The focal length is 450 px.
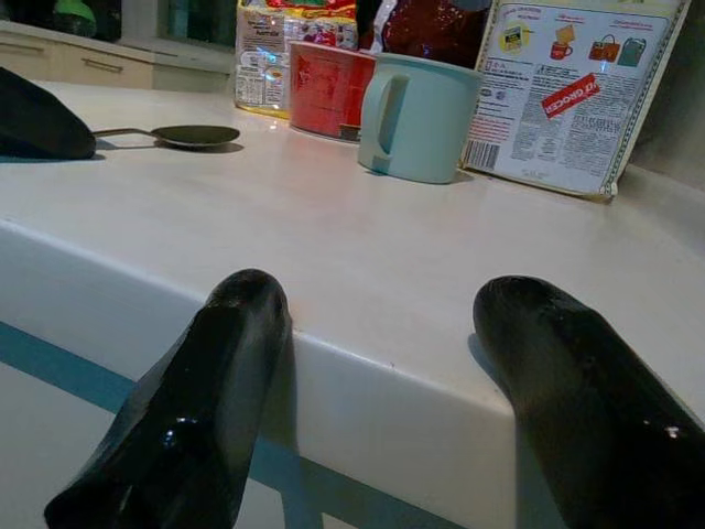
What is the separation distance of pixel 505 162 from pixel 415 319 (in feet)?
1.107

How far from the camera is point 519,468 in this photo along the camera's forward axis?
0.300 ft

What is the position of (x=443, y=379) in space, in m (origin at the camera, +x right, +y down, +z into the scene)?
(0.021, 0.027, 0.098)

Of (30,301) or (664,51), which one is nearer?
(30,301)

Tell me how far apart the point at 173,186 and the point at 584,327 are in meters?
0.183

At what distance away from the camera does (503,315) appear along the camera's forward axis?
0.096 metres

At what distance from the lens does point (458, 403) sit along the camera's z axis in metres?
0.094

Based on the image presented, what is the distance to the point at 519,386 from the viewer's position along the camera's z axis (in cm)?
9.0

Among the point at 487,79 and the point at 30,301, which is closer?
the point at 30,301

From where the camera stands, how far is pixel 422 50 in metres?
0.476

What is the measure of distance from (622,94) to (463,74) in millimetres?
162

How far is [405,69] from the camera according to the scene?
301 millimetres

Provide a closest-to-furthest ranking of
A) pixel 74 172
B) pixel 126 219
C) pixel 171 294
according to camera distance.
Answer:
pixel 171 294, pixel 126 219, pixel 74 172

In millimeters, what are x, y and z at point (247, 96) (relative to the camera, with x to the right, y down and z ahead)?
(-129, -203, 557)

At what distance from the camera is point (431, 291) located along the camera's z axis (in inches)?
5.71

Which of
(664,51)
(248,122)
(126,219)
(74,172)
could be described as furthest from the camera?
(248,122)

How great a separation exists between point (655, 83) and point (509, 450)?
0.384 m

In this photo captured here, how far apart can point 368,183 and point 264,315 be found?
0.214 metres

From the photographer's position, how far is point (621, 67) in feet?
1.175

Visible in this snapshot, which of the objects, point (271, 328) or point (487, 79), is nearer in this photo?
point (271, 328)

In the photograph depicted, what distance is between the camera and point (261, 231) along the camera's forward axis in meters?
0.169

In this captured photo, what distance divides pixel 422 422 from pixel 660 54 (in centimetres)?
39.1

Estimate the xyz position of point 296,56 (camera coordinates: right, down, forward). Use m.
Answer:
(-0.054, -0.203, 0.447)
